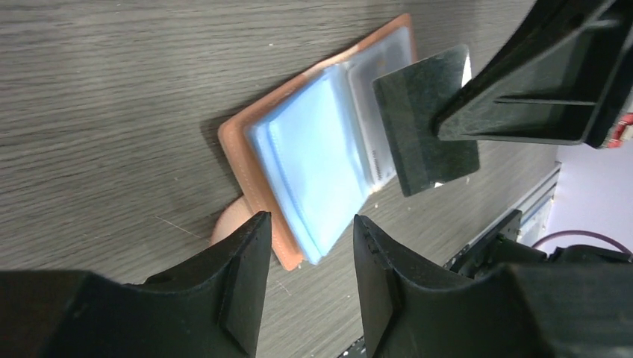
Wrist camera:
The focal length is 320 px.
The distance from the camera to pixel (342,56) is 0.186 m.
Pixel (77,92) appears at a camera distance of 0.114 m.
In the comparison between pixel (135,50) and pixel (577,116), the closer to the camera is pixel (135,50).
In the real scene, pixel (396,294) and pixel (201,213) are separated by 0.118 m, point to point.
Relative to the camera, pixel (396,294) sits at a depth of 0.067 m.
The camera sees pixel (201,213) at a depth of 0.159 m.
